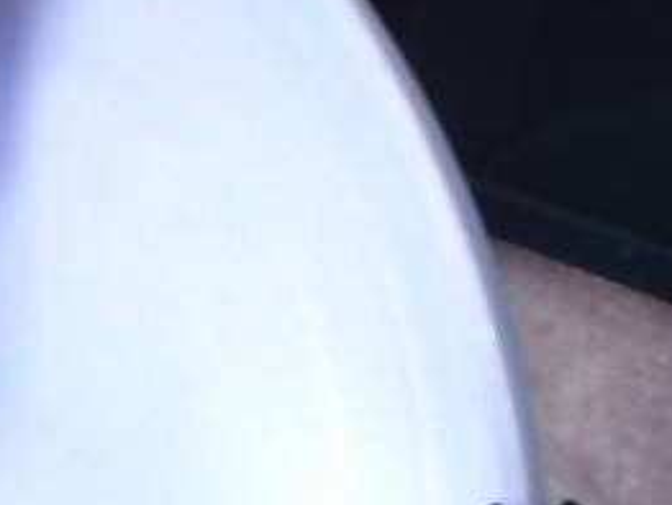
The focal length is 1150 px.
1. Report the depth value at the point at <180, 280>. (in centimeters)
~14.6 centimeters
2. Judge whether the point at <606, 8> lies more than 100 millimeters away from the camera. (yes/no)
Yes
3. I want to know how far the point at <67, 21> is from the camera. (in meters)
~0.147 meters
